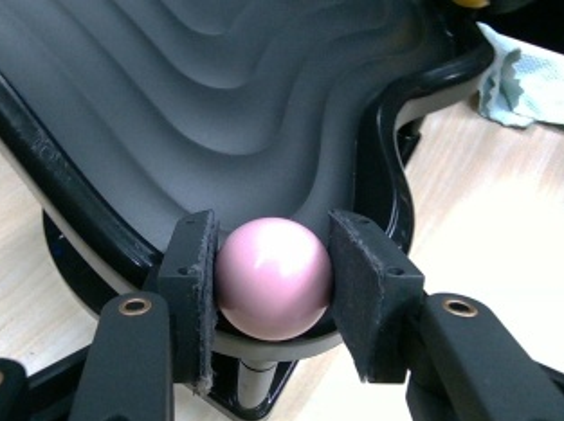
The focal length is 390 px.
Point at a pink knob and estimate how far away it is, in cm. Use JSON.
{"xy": [272, 276], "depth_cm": 8.7}
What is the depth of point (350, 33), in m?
0.221
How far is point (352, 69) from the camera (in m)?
0.210
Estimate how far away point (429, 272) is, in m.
0.258
